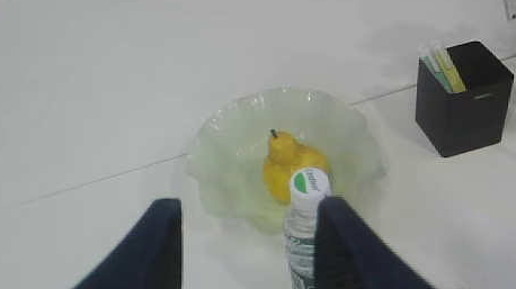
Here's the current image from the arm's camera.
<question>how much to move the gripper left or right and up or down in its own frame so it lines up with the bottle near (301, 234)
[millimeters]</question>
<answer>right by 49; down by 200</answer>
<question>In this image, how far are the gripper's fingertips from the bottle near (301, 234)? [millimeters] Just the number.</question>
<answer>349</answer>
